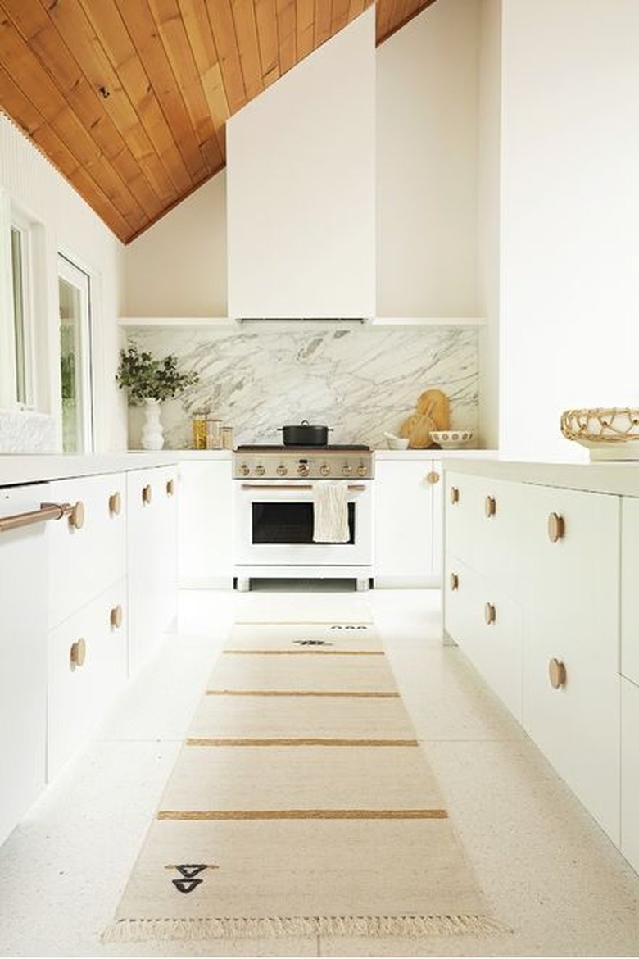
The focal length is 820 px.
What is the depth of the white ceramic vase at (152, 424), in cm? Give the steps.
Endpoints: (152, 399), (152, 451)
Physical size ≈ 31.5 cm
Apparent size = 451 - 399 = 52 px
Depth = focal length × physical size / apparent size = 820 × 31.5 / 52 = 496.7 cm
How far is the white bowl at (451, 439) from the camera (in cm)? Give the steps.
Endpoints: (430, 436), (473, 436)
Physical size ≈ 25.5 cm
Apparent size = 473 - 430 = 43 px
Depth = focal length × physical size / apparent size = 820 × 25.5 / 43 = 486.3 cm
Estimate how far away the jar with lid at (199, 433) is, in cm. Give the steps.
Endpoints: (199, 411), (199, 450)
Physical size ≈ 23.3 cm
Apparent size = 450 - 411 = 39 px
Depth = focal length × physical size / apparent size = 820 × 23.3 / 39 = 489.9 cm
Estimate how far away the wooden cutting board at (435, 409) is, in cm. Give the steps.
Endpoints: (433, 388), (433, 430)
Physical size ≈ 25.8 cm
Apparent size = 430 - 388 = 42 px
Depth = focal length × physical size / apparent size = 820 × 25.8 / 42 = 503.7 cm
